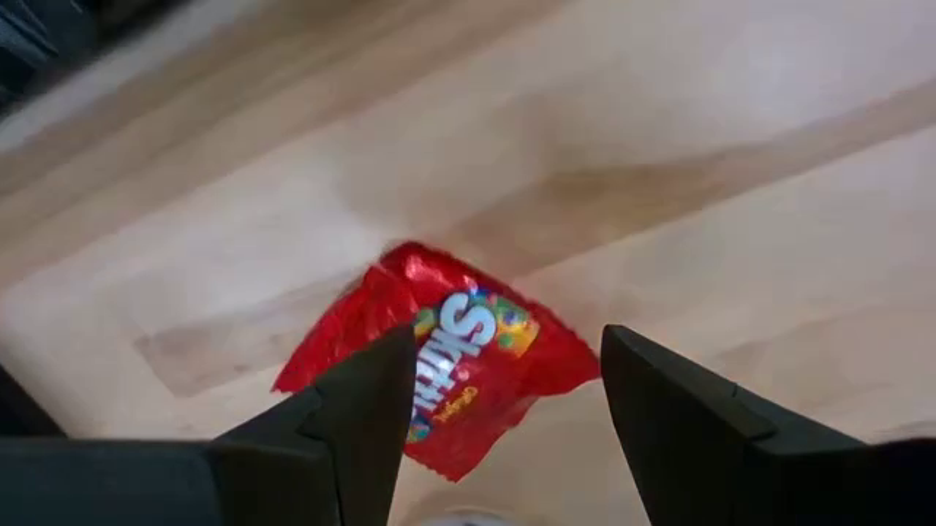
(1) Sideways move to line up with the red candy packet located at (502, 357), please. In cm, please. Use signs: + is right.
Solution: -0.2
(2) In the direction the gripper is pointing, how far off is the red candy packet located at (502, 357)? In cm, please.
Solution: 1.1
